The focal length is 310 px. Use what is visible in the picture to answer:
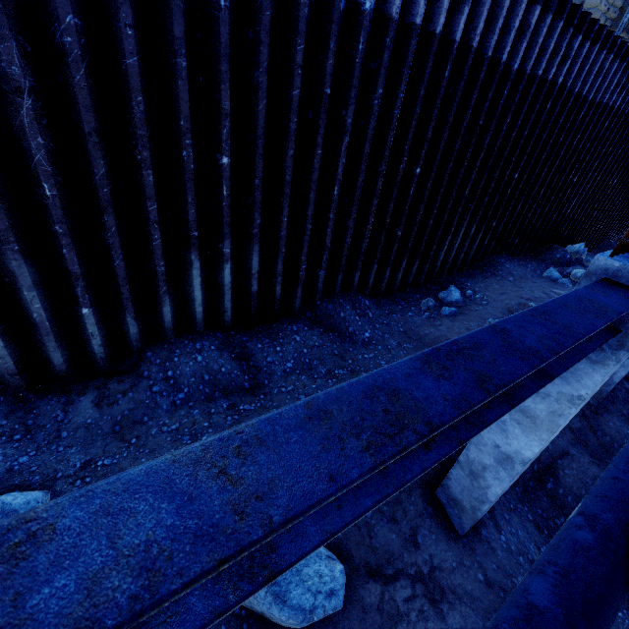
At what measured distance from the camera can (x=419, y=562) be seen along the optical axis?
14.2 feet

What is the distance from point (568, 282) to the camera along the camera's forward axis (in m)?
10.1

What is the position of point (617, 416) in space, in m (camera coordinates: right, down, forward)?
(6.93, 2.32, 7.18)

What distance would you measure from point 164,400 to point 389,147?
5.71 meters

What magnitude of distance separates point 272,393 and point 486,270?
26.3 feet

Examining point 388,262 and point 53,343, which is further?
point 388,262

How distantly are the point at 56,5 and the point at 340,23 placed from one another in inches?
127

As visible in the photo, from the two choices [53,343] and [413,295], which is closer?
[53,343]

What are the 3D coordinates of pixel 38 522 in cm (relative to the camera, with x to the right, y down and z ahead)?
(-63, 48, 72)

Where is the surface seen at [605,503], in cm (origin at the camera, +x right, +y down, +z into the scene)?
(366, 237, 395)

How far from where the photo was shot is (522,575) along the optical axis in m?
4.78

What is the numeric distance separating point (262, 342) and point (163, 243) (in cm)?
248

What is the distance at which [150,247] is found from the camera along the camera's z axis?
4398mm

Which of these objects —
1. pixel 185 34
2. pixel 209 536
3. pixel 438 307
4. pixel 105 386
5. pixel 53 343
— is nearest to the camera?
pixel 209 536

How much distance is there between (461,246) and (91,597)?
9.87 m

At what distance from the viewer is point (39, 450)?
13.5 ft

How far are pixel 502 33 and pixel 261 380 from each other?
307 inches

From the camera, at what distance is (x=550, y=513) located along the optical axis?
591cm

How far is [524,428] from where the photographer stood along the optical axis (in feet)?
11.9

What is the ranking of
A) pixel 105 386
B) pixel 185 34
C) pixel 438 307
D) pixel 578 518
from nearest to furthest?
1. pixel 185 34
2. pixel 578 518
3. pixel 105 386
4. pixel 438 307

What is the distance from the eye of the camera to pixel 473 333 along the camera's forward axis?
5.46 feet

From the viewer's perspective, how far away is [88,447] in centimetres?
421

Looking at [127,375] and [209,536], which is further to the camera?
[127,375]
